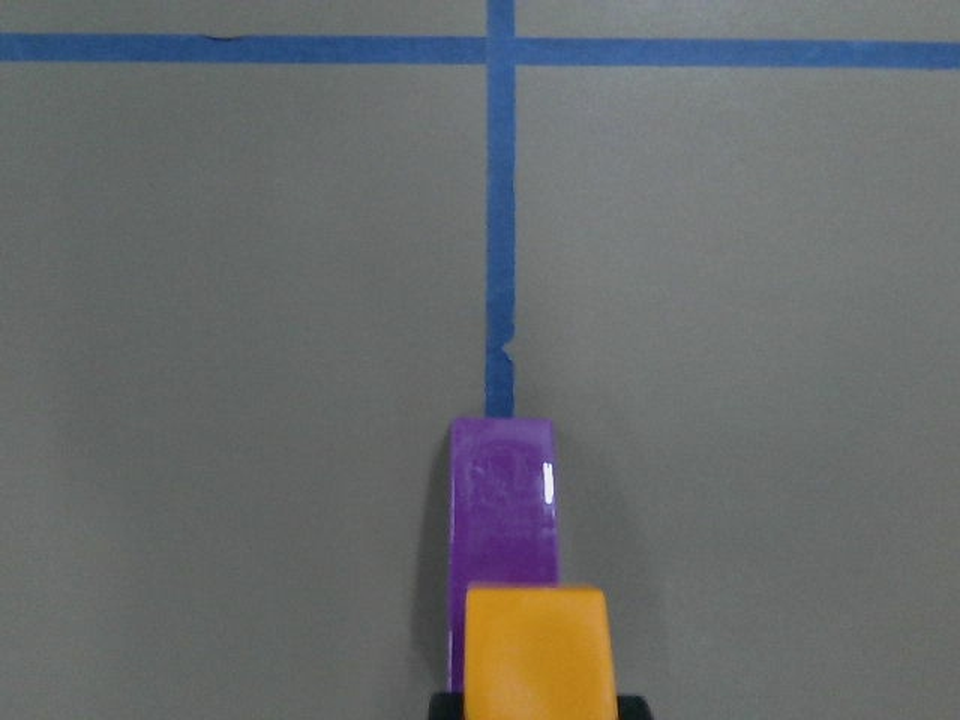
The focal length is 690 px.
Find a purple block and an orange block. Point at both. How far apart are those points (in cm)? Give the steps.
Purple block: pixel (503, 488), depth ≈ 20.0 cm
Orange block: pixel (539, 647), depth ≈ 15.1 cm
Offset across the image ≈ 2.6 cm
Depth offset = 20.0 − 15.1 = 4.9 cm
Total distance = √(offset across the image² + depth offset²) = √(2.6² + 4.9²) = 5.5 cm
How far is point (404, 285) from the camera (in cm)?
23.2
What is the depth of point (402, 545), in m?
0.226
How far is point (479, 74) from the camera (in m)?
0.238
